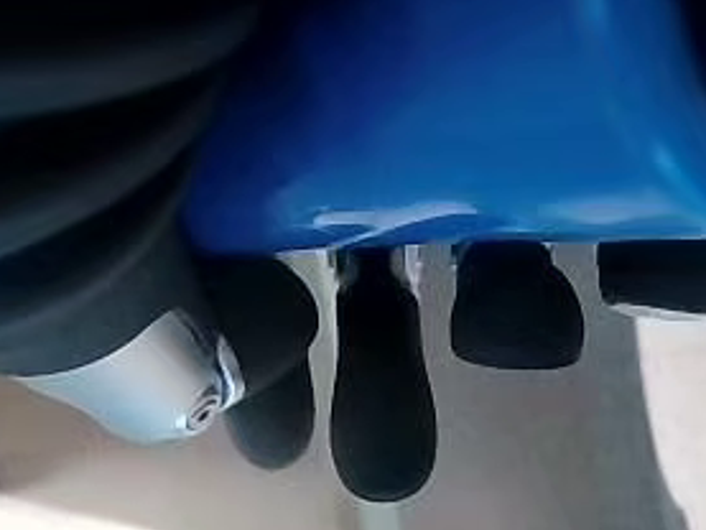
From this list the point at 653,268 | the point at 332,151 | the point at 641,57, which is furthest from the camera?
the point at 653,268

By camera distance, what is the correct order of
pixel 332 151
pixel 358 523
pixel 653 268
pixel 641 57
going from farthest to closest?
pixel 358 523 → pixel 653 268 → pixel 332 151 → pixel 641 57

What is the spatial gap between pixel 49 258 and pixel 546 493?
0.59 metres

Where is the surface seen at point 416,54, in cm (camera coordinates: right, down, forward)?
(0.6, -1.7, 7.1)

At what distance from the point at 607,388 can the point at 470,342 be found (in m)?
0.47

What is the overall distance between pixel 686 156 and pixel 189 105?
0.136 ft

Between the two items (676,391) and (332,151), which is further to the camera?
(676,391)

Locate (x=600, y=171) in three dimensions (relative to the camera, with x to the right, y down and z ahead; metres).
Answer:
(0.020, -0.007, 0.067)

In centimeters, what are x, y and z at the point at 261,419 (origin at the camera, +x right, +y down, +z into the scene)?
(-1.4, 2.4, 12.6)

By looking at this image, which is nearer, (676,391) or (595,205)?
(595,205)

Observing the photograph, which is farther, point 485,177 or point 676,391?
point 676,391

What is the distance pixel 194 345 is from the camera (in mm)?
101

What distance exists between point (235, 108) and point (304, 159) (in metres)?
0.01

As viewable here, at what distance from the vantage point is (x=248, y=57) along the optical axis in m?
0.09

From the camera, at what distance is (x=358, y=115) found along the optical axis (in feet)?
0.26

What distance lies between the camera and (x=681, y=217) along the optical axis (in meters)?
0.07

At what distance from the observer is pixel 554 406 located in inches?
23.61

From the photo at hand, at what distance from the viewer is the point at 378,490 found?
0.12 meters

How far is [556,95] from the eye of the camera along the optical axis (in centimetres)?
6.4

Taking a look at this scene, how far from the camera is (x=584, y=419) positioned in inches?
22.96

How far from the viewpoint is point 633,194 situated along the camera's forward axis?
0.220ft

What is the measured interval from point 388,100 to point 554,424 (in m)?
0.56

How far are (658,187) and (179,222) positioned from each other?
55 mm
